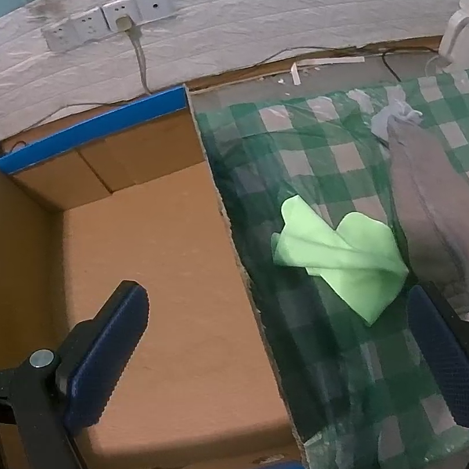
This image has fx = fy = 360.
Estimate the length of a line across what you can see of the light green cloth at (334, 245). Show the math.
True size ≈ 13.1 cm
Opposite edges: (281, 210), (400, 290)
Size in pixels = √((400 − 281)² + (290 − 210)²) = 143 px
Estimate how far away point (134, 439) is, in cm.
23.7
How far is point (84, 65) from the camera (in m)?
0.808
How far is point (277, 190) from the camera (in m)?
0.349
